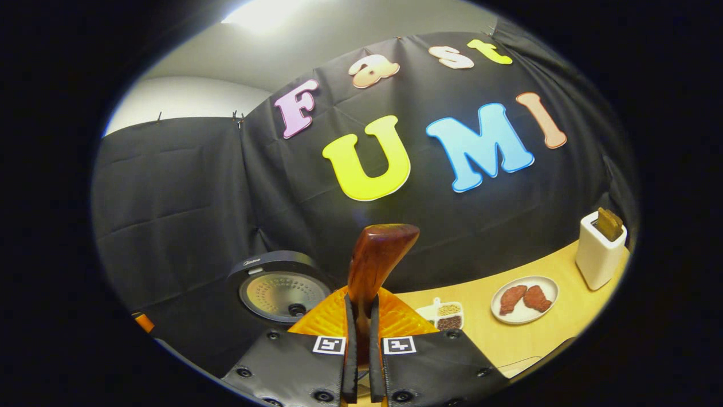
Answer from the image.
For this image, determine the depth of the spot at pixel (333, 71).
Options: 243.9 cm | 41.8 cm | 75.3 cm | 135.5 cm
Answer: 75.3 cm
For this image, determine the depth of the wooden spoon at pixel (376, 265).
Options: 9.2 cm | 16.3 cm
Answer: 9.2 cm
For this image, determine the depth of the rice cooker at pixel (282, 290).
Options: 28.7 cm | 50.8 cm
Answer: 28.7 cm
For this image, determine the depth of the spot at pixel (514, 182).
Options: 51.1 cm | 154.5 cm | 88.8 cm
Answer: 51.1 cm
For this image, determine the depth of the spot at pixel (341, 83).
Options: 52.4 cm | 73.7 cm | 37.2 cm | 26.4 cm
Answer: 73.7 cm
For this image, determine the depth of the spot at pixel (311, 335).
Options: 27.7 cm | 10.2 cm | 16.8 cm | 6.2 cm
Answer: 6.2 cm
